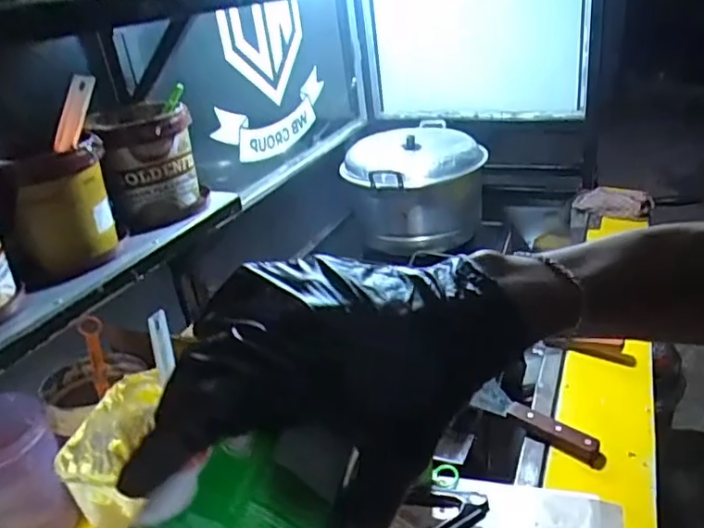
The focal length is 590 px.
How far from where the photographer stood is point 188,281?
96.1 cm

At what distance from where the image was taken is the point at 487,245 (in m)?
1.37

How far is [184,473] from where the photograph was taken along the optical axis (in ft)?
0.76

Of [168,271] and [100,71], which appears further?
[168,271]

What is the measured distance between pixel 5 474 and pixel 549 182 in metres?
1.40

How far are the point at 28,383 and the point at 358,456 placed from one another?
0.66 metres

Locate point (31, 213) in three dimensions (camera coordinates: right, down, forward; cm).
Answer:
(-33.6, -5.3, 65.3)

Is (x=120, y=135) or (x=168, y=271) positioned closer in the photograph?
(x=120, y=135)

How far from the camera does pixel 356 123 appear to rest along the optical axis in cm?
173.8

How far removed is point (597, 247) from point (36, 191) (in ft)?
1.86

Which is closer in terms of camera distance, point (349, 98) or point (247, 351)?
point (247, 351)

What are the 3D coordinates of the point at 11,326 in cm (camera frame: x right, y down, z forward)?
(-32.1, 5.9, 58.9)

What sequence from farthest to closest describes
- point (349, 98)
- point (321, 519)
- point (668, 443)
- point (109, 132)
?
point (668, 443)
point (349, 98)
point (109, 132)
point (321, 519)

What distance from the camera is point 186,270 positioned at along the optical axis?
950 millimetres

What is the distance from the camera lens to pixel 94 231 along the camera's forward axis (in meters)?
0.68

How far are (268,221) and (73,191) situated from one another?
75.5 centimetres

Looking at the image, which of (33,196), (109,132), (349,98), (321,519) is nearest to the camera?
(321,519)

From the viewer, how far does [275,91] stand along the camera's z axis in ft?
4.26

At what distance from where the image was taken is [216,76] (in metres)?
1.14

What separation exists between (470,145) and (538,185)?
41.2cm

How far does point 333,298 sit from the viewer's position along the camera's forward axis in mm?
251

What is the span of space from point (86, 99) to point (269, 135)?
0.67m

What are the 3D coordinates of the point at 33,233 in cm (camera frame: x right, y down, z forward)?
(-33.9, -3.2, 66.3)
